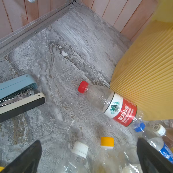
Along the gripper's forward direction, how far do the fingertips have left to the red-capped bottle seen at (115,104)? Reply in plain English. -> 0.130 m from the fingertips.
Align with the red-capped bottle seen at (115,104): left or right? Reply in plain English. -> Right, judging by the image.
